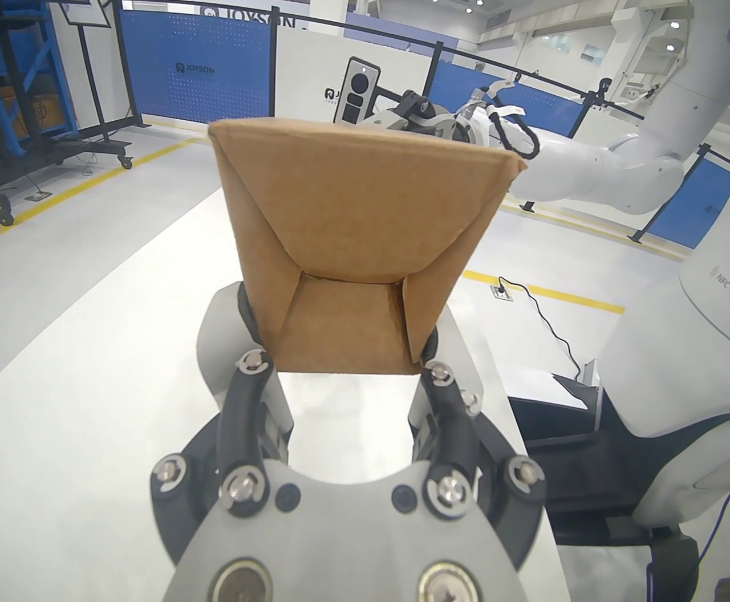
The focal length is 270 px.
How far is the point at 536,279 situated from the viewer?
6.227 feet

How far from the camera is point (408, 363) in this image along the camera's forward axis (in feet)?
0.374

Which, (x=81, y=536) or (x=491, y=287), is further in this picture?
(x=491, y=287)

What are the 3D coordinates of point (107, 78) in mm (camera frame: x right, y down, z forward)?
(-2322, -2192, 2346)

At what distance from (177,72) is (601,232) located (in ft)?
15.615

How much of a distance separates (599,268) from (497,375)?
2681 mm

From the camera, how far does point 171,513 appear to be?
63mm

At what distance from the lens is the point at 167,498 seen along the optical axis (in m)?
0.065

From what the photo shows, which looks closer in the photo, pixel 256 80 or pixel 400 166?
pixel 400 166

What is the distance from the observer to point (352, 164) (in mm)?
71

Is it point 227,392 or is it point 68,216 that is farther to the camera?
point 68,216

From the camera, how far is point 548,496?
0.568 m

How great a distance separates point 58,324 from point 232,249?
263 millimetres

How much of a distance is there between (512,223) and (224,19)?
3217 millimetres

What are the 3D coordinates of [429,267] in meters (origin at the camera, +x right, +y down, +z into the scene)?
(0.028, -0.014, 0.095)

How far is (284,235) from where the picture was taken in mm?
84

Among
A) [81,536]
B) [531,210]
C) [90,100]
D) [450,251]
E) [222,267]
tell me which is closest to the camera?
[450,251]

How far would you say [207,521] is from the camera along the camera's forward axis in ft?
0.176

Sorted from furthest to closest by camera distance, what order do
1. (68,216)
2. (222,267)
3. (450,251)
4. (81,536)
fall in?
(68,216)
(222,267)
(81,536)
(450,251)

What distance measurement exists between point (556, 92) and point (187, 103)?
359.0 centimetres

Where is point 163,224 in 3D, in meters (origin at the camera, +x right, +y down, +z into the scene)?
(-1.093, -0.480, 1.566)

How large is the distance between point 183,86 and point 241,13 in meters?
0.900

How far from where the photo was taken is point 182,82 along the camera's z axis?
8.446 ft
